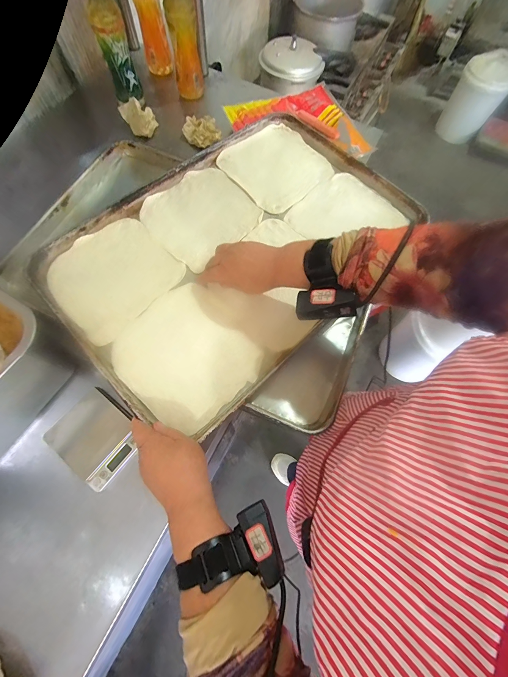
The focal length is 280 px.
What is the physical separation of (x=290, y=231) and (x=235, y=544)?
0.472 metres

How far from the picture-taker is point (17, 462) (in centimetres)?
43.6

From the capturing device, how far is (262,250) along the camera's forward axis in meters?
0.390

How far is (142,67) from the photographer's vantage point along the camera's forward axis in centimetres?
80.8

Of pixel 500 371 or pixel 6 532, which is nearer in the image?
pixel 500 371

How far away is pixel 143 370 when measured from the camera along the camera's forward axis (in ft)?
1.335

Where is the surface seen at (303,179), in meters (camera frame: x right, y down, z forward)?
(0.099, -0.318, 0.563)

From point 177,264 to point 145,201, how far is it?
15.0cm

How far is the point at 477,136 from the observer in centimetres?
198.6

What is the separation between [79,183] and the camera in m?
0.558

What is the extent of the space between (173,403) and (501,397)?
35.2 cm

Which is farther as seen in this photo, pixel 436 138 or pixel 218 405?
pixel 436 138

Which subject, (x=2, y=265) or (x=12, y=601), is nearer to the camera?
(x=12, y=601)

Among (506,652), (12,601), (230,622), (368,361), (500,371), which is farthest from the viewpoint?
(368,361)

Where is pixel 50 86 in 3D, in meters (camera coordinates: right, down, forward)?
(-0.536, -0.665, 0.744)

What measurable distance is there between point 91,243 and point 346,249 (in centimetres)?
42.2

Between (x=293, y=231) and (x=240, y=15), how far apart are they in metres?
1.395

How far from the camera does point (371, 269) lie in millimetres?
305

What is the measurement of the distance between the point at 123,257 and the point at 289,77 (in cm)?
128.6

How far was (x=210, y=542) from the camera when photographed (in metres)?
0.278

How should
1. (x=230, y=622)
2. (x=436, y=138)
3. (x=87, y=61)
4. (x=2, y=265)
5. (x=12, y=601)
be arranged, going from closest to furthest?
(x=230, y=622)
(x=12, y=601)
(x=2, y=265)
(x=87, y=61)
(x=436, y=138)

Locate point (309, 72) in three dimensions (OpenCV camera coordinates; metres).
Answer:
(0.237, -1.134, 1.203)

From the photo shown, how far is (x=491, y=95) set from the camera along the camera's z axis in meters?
1.817
